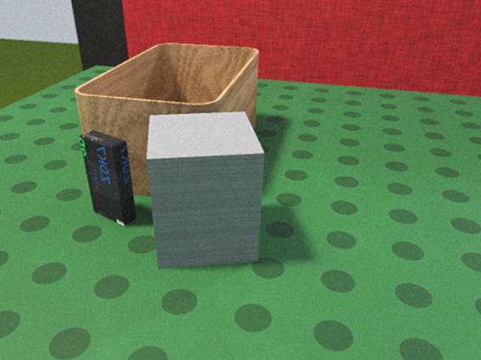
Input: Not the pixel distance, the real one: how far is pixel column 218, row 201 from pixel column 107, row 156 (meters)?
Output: 0.083 m.
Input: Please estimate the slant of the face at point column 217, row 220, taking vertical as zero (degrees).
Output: 0°.
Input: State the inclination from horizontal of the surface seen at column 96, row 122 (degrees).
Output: 90°.
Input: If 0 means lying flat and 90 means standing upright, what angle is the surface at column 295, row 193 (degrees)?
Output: 0°.
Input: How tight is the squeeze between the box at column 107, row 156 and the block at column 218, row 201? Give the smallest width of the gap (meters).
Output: 0.016 m.
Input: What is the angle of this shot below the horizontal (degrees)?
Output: 29°.
